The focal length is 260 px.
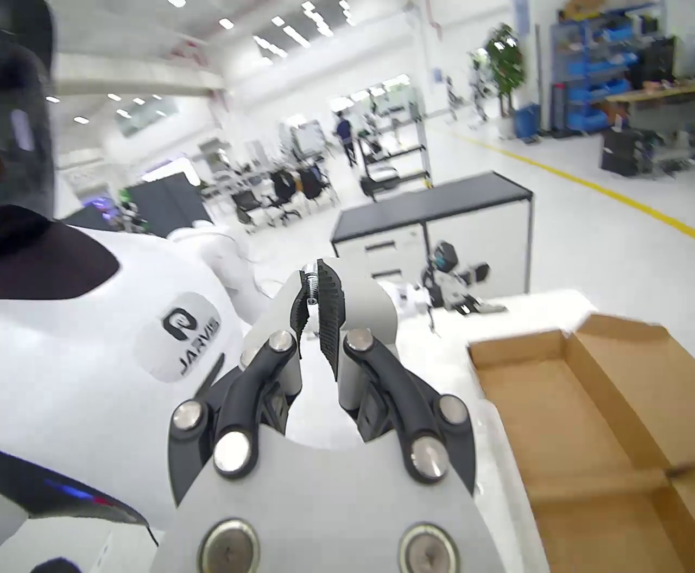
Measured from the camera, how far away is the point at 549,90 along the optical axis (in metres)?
3.86

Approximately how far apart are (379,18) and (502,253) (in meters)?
6.90

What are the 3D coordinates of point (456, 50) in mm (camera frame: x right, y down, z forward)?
(2451, -4557, 4956)

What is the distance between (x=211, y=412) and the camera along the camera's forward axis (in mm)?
73

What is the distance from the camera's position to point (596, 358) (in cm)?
49.4

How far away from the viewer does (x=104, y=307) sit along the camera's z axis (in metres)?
0.23

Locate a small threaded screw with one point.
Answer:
[310, 282]

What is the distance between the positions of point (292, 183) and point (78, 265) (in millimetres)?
4103

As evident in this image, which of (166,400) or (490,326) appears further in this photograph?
(490,326)

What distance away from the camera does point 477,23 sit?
15.007ft

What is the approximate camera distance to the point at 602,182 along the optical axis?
2.54m

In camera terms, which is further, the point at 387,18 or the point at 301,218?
the point at 387,18

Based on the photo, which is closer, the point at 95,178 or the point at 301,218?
the point at 301,218

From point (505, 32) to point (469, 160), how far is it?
207.5cm

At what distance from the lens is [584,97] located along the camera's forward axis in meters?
3.74

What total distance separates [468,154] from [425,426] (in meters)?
5.50

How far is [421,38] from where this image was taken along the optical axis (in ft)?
16.73

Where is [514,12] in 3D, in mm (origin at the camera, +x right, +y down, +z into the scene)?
(2812, -4139, 3629)
